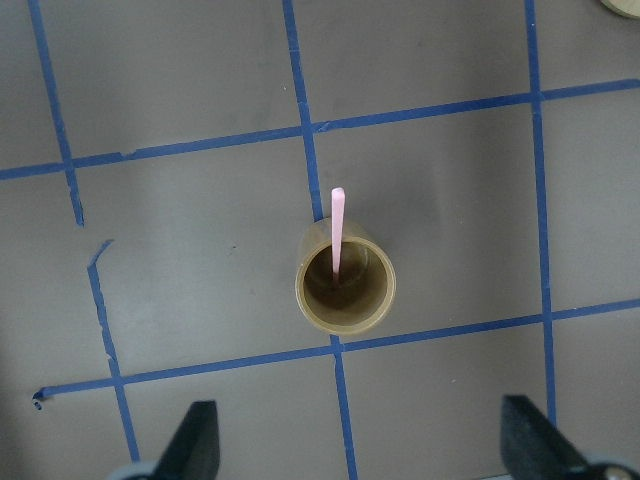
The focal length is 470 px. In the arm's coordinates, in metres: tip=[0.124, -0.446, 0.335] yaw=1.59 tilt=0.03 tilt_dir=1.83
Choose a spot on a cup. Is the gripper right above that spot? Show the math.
Cup: pixel (347, 309)
Spot straight below the gripper: (324, 263)
Gap right in the picture ≈ 0.018 m
Gap up in the picture ≈ -0.033 m
Picture right, in the arm's axes = (cos(yaw), sin(yaw)) = (cos(1.59), sin(1.59)) = (-0.019, 1.000)
Picture up, in the arm's axes = (-sin(yaw), cos(yaw)) = (-1.000, -0.019)
Move = gap right · picture right + gap up · picture up = 0.018 · (-0.019, 1.000) + (-0.033) · (-1.000, -0.019) = (0.033, 0.019) m
Goal = tip + move = (0.124, -0.446) + (0.033, 0.019) = (0.157, -0.427) m
Length of the move = √(0.033² + 0.019²) = 0.038 m
Lined up (within 0.02 m)? 0.038 ≥ 0.02, so no
